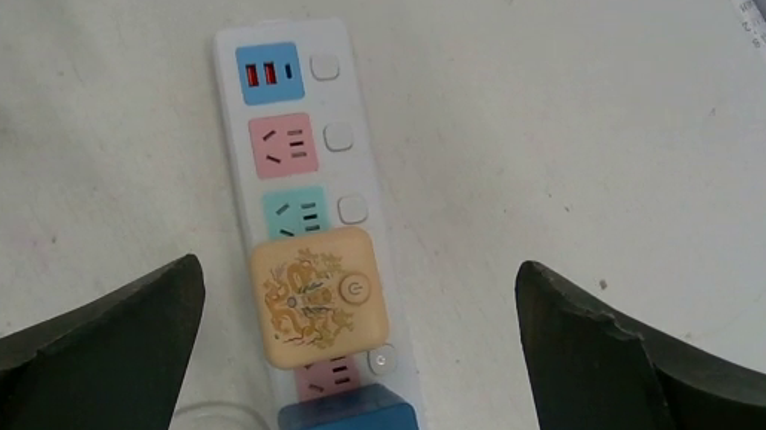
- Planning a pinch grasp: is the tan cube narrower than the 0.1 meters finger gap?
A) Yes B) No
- A
